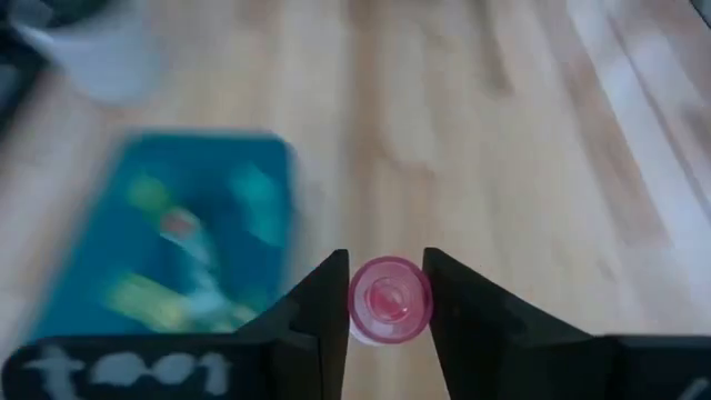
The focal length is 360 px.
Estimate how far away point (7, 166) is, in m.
0.327
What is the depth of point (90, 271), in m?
0.223
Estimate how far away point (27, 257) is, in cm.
28.2
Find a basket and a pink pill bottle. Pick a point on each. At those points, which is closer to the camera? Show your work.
Basket: pixel (78, 279), depth: about 21.4 cm
Pink pill bottle: pixel (389, 300), depth: about 9.2 cm
Comparison: 9.2 < 21.4
Answer: pink pill bottle
